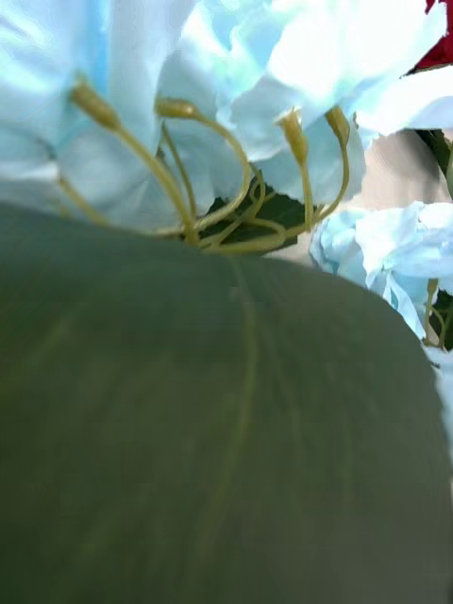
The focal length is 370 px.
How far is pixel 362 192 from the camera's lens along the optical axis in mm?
222

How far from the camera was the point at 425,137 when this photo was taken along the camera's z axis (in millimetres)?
247

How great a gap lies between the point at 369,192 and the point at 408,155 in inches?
1.89

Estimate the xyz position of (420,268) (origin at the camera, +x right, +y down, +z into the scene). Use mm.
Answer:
(86, -15, 161)

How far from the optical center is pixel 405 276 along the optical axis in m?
0.162

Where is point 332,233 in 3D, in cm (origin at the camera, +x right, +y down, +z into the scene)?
(5.9, -3.8, 20.3)

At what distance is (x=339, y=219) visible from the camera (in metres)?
0.209

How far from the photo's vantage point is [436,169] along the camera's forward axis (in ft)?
0.845

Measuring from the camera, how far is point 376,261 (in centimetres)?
15.9

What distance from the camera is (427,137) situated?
0.808ft

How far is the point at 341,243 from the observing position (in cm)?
19.1

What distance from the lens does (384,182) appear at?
0.759 ft

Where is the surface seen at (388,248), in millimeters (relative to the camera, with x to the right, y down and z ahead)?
(71, -23, 160)
